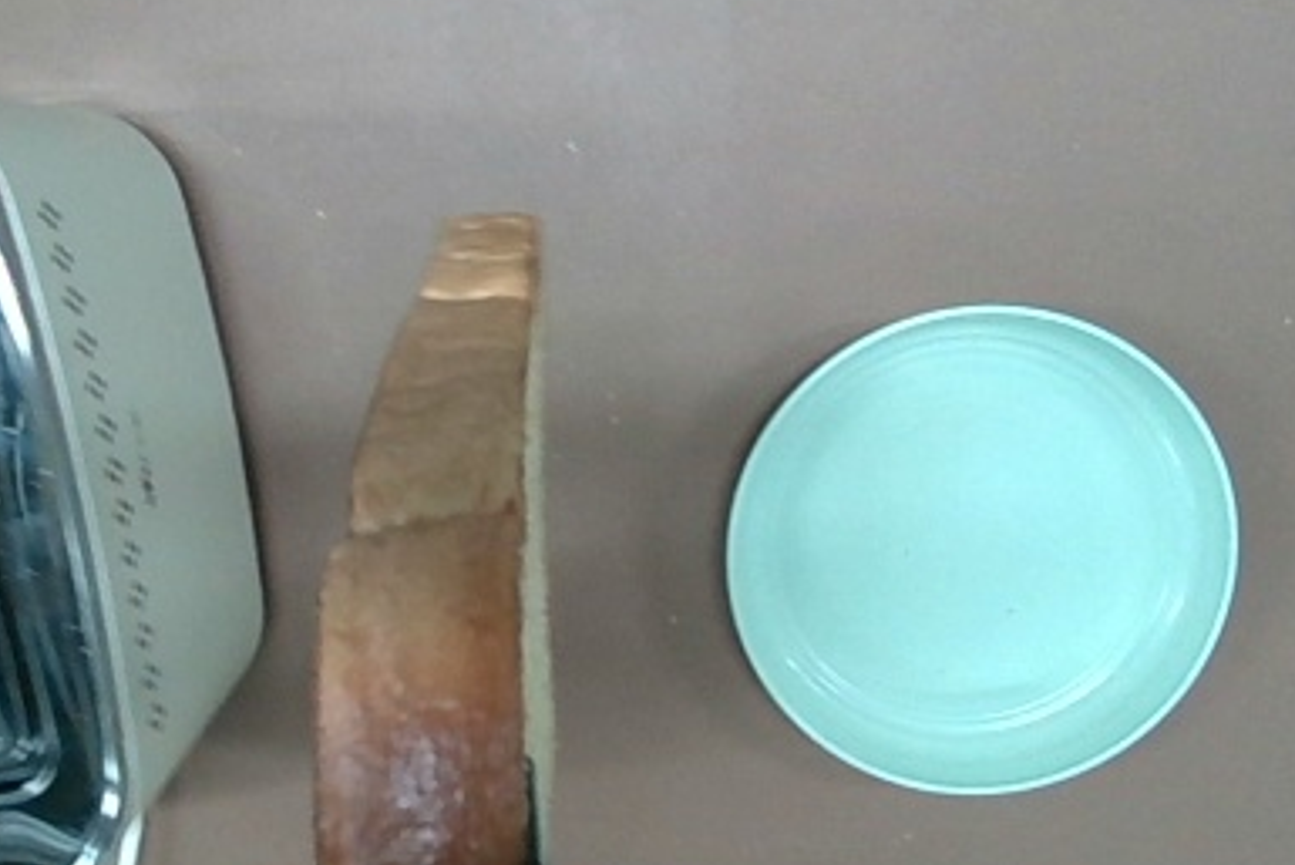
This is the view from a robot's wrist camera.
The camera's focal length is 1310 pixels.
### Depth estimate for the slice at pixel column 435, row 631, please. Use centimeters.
11.7 cm

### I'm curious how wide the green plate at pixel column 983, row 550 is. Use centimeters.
20.2 cm

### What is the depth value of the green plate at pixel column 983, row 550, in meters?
0.528 m

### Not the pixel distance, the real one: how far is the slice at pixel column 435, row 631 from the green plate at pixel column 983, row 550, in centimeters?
45.9 cm

